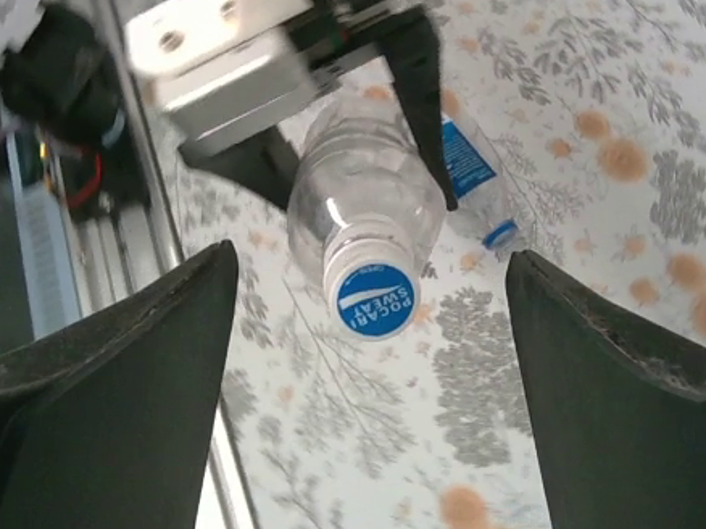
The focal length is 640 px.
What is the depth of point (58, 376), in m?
0.07
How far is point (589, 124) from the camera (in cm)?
56.5
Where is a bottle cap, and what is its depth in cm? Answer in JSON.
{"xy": [369, 274], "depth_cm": 19.6}
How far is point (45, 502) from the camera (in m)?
0.07
